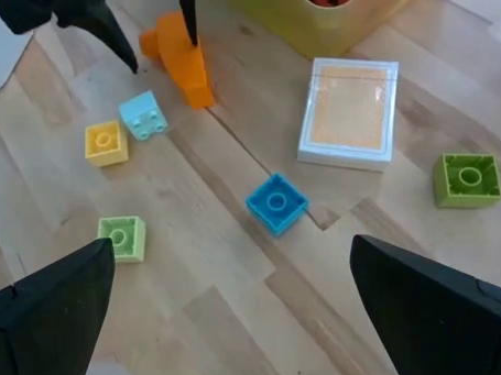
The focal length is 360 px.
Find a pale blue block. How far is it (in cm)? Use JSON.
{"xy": [141, 114], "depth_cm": 30.0}
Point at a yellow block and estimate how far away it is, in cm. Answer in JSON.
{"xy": [105, 136], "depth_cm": 31.3}
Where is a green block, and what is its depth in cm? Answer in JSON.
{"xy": [467, 180], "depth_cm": 24.2}
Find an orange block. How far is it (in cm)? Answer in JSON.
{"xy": [181, 55], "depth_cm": 31.5}
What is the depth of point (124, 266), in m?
0.284
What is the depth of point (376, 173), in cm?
27.2
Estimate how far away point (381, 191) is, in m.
0.266
